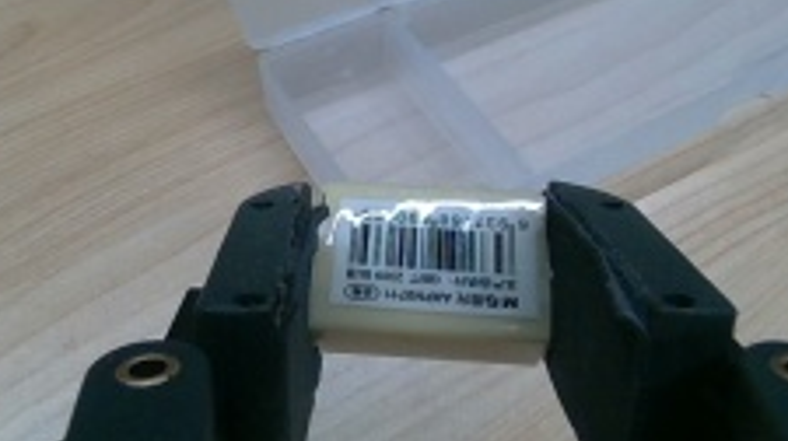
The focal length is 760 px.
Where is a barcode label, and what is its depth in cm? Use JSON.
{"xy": [439, 257], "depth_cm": 9.2}
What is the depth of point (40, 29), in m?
0.243
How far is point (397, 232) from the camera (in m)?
0.093
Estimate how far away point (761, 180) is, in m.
0.213
